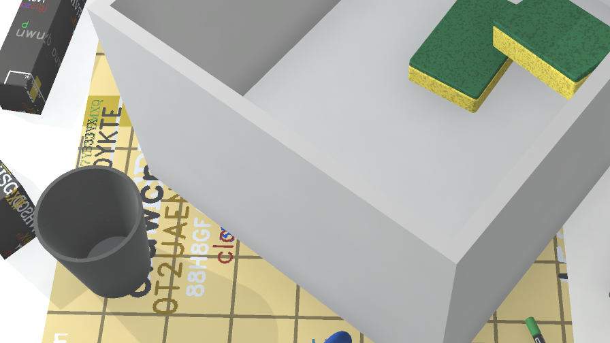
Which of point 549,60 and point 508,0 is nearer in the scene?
point 549,60

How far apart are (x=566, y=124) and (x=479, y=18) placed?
302 millimetres

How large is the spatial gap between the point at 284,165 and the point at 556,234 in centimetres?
28.4

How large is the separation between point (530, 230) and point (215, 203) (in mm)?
246

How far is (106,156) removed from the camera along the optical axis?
85.5 centimetres

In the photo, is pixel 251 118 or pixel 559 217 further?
pixel 559 217

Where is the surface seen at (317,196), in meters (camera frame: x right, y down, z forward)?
(0.008, 0.016, 0.614)

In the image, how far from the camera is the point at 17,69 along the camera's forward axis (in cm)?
85.3

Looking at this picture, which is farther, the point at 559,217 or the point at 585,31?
the point at 585,31

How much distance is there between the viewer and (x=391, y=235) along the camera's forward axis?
0.578 metres

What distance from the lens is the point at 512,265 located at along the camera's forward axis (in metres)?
0.703

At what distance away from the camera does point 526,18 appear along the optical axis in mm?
823

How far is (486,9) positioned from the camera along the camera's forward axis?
2.864 ft

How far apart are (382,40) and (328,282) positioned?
27.0cm

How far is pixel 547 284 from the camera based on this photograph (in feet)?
2.529

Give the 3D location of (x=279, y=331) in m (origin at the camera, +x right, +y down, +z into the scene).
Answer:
(-0.020, 0.125, 0.764)

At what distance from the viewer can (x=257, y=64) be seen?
2.832ft
